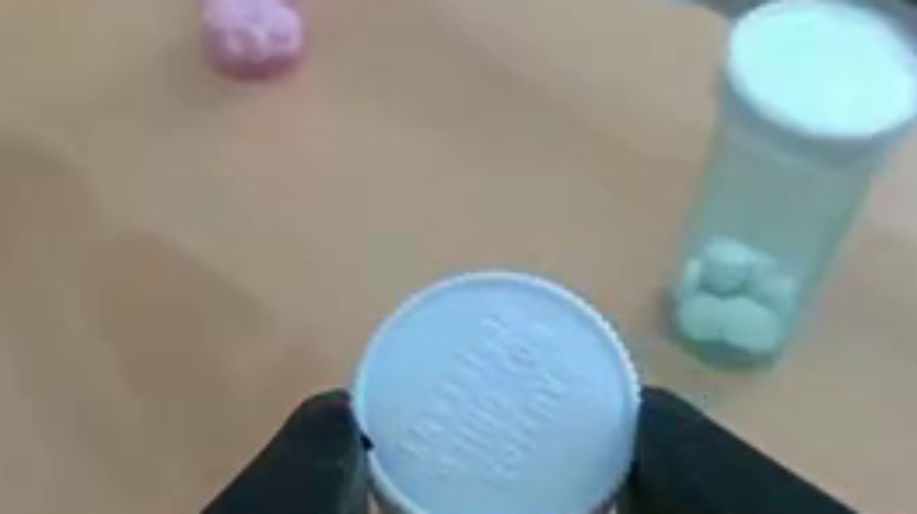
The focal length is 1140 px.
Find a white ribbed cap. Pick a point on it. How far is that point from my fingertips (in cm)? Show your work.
Where the fingertips would meet: pixel (501, 437), depth ≈ 10.9 cm
White ribbed cap: pixel (495, 386), depth ≈ 10.1 cm
Ahead = object depth - fingertip depth = 10.1 - 10.9 = -0.8 cm
Right of the fingertips ≈ -0.1 cm
Down from the fingertips ≈ -0.6 cm
Total distance = √(ahead² + right² + down²) = √((-0.8)² + (-0.1)² + (-0.6)²) = 1.0 cm
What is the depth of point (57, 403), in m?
0.193
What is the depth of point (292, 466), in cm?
8.7
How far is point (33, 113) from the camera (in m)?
0.232
